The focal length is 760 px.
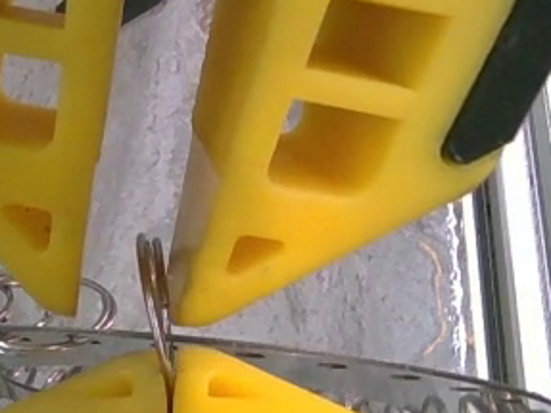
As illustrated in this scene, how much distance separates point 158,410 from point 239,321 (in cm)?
16.8

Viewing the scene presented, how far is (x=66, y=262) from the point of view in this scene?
77mm

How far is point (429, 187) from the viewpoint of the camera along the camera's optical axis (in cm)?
7.7

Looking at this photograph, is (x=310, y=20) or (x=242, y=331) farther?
(x=242, y=331)

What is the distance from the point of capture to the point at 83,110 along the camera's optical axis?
0.067m

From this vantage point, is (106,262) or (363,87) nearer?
(363,87)

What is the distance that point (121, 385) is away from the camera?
0.273 feet

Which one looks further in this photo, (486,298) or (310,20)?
(486,298)

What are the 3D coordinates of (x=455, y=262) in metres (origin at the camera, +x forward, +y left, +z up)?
(0.255, -0.056, -0.017)

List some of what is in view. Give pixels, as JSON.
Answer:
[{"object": "thin metal strip", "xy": [358, 377]}, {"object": "keyring", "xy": [156, 300]}]

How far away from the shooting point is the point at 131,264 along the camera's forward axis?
247 millimetres

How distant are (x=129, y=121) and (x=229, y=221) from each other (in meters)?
0.193

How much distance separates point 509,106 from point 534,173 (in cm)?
20.4

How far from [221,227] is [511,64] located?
31 millimetres

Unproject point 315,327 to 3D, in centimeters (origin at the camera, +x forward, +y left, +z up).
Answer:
(24.6, -1.2, -3.7)

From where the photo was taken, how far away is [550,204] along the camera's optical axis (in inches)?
10.38

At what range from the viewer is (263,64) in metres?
0.067

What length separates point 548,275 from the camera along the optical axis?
25.7cm
